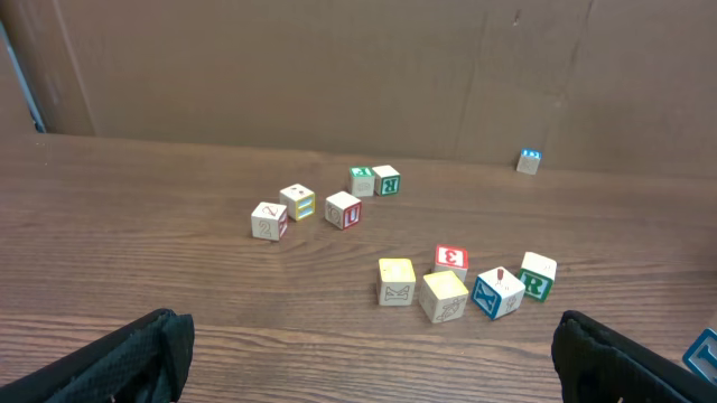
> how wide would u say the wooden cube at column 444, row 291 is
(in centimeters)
4.4 cm
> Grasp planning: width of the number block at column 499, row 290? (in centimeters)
4.4 cm
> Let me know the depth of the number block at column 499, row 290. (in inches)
12.3 in
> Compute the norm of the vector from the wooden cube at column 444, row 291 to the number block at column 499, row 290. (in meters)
0.049 m
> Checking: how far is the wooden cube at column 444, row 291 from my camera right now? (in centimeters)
30.6 cm
